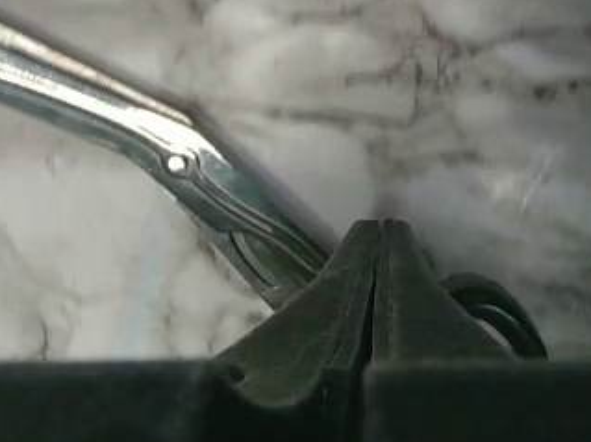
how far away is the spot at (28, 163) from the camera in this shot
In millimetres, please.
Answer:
155
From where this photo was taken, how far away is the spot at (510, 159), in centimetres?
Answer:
14
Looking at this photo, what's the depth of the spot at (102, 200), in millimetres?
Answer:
157
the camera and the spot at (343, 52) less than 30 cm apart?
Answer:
Yes
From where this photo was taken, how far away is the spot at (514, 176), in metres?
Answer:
0.14
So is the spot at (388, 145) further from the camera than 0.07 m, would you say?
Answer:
Yes
